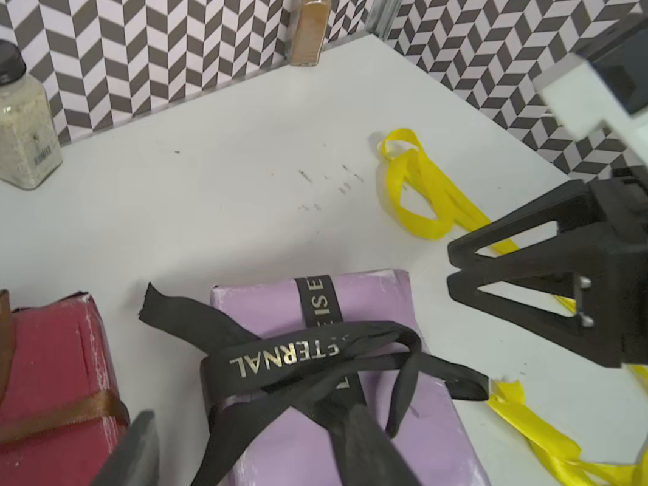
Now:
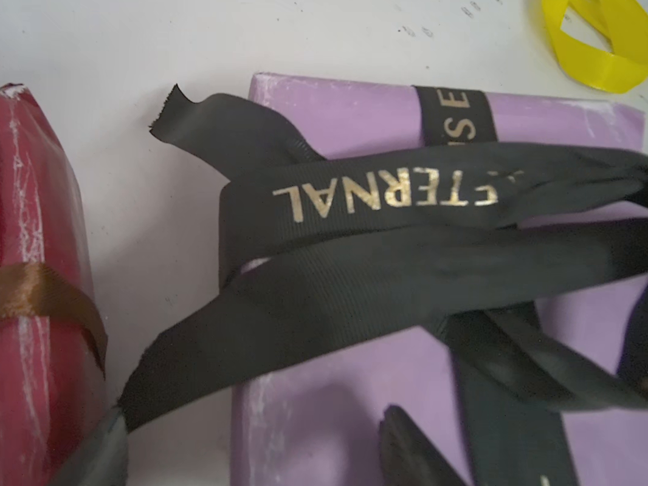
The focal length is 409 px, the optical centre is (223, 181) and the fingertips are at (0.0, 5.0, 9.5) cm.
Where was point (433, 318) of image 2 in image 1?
[308, 406]
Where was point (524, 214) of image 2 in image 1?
[352, 354]
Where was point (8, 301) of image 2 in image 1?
[96, 410]
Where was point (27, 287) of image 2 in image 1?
[103, 402]
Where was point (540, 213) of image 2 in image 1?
[359, 352]
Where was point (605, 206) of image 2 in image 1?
[386, 345]
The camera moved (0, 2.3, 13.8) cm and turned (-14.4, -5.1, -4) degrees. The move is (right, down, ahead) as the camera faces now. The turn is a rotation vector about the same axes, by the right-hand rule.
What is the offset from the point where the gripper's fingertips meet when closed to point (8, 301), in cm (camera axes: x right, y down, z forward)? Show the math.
In image 1: (96, 410)
Lens distortion: small
Without the rotation = (96, 410) rotated by (14.4, 5.1, 4) degrees = (135, 279)
Parallax in x = 135 - 8 = 127 px
Pixels from centre = 135 - 223 = -88 px
Depth = (focal length * move right - pixels from centre * move ahead) / parallax = (409 * 0 - (-88) * 13.8) / 127 = (0 - (-1214.4)) / 127 = 1214.4 / 127 = 9.6 cm
Right of the camera ≈ -5.1 cm
Down from the camera ≈ 2.6 cm
From the fingertips = (right, down, depth) - fingertips = (-5.1, 2.6, 9.6) - (0.0, 5.0, 9.5) = (-5.1, -2.4, 0.1) cm
Would closing now pinch that exact spot? no
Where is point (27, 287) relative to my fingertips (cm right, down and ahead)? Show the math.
In image 1: (103, 402)
Lens distortion: small
Without the rotation = (103, 402) rotated by (14.4, 5.1, 4) degrees = (141, 273)
Parallax in x = 141 - 27 = 114 px
Pixels from centre = 141 - 223 = -82 px
Depth = (focal length * move right - pixels from centre * move ahead) / parallax = (409 * 0 - (-82) * 13.8) / 114 = (0 - (-1131.6)) / 114 = 1131.6 / 114 = 9.9 cm
Right of the camera ≈ -4.8 cm
Down from the camera ≈ 2.4 cm
From the fingertips = (right, down, depth) - fingertips = (-4.8, 2.4, 9.9) - (0.0, 5.0, 9.5) = (-4.8, -2.6, 0.4) cm
Would closing now pinch that exact spot? no
